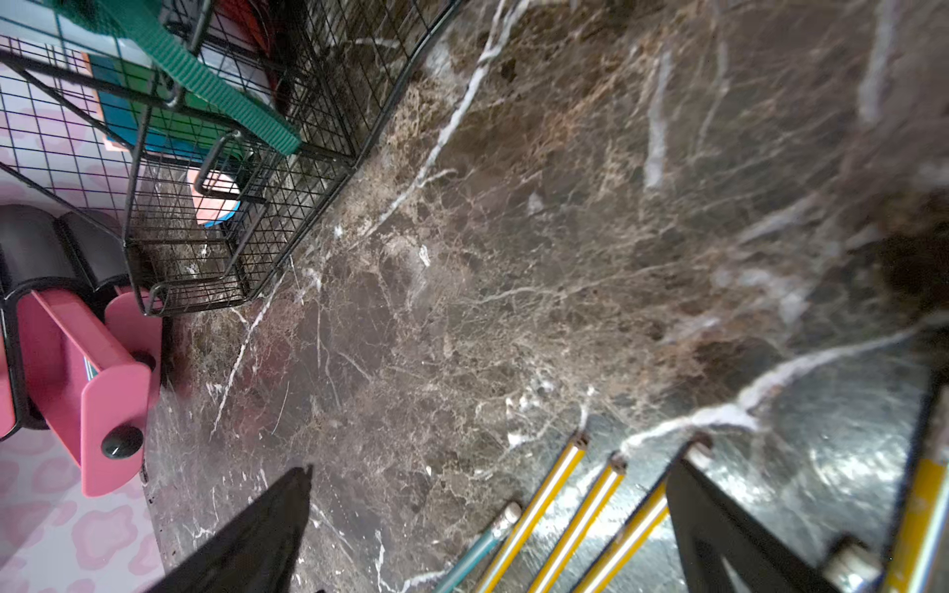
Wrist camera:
Q1. How far do I need to slide sideways to line up with the round black knob at x=123, y=441 (inches)?
A1. 14.3 left

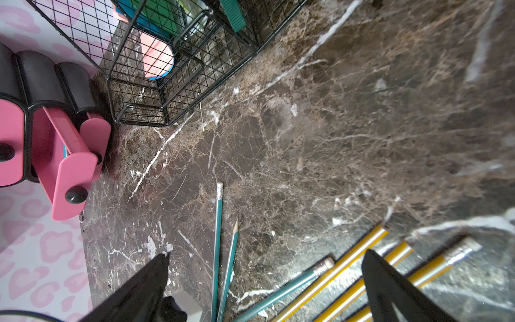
Q2. How far do I need to slide sideways to line up with the thin teal-green pencil at x=219, y=185 (inches)?
A2. 2.0 left

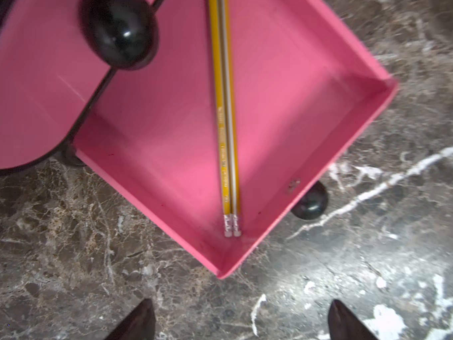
Q3. How far do I need to slide sideways to line up with the yellow pencil at x=224, y=183 (inches)?
A3. 0.5 left

